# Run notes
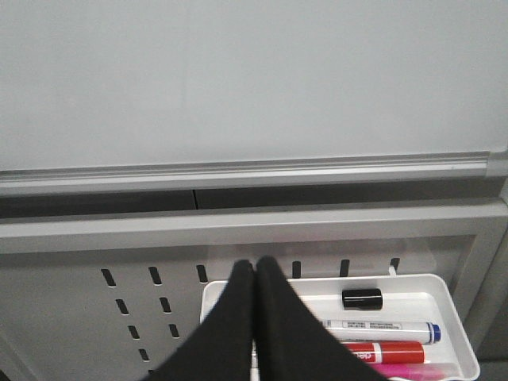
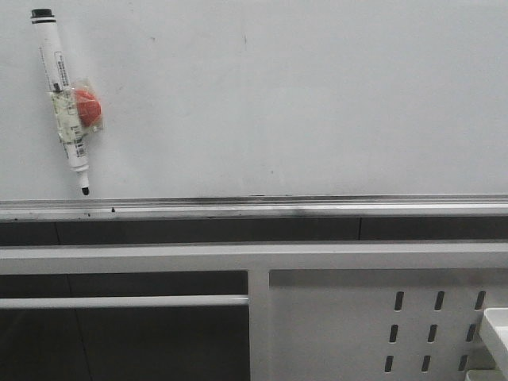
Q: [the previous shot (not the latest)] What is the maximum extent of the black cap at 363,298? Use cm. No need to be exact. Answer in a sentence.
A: The longest measurement of the black cap at 363,298 is around 3 centimetres.
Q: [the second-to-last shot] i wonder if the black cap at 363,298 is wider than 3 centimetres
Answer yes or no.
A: no
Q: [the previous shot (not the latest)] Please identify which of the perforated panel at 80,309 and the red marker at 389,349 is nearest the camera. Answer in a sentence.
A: From the camera's viewpoint, the closer of the perforated panel at 80,309 and the red marker at 389,349 is the red marker.
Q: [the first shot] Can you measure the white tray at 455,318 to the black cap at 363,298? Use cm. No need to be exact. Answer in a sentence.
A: The segment joining the white tray at 455,318 and the black cap at 363,298 has a length of 7 centimetres.
